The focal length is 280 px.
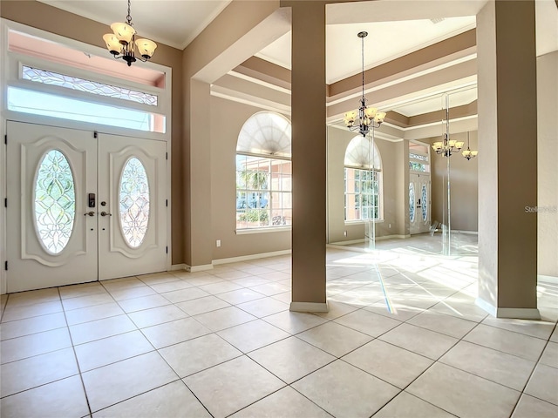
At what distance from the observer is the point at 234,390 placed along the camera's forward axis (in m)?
1.71

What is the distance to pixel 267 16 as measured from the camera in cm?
320

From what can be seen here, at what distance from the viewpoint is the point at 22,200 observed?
3.60m

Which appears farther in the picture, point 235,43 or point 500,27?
point 235,43

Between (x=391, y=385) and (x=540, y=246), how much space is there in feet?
13.1

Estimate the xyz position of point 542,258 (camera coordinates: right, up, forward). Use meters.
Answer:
(3.87, -0.72, 4.11)

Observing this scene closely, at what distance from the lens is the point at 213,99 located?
540cm

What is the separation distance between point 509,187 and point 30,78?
5.85 m

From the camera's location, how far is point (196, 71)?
456 centimetres

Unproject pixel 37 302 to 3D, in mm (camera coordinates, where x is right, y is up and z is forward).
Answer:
(-2822, -1093, 3270)

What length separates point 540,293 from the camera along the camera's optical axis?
353 centimetres

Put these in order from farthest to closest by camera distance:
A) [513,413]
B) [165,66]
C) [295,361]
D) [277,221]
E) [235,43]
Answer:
[277,221] > [165,66] > [235,43] > [295,361] > [513,413]

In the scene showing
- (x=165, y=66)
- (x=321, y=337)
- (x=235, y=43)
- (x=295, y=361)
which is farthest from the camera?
(x=165, y=66)

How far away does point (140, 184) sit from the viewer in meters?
4.58

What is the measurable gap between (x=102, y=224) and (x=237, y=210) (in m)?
2.40

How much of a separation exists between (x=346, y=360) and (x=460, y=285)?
2.79m

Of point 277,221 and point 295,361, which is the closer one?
point 295,361

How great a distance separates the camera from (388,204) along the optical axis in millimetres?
7730

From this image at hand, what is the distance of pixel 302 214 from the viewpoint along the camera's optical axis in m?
3.05

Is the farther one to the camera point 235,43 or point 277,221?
point 277,221

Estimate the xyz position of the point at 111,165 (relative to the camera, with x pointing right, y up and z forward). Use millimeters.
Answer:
(-2563, 672, 4281)

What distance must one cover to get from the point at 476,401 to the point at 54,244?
4.79 m

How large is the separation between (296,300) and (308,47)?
9.05ft
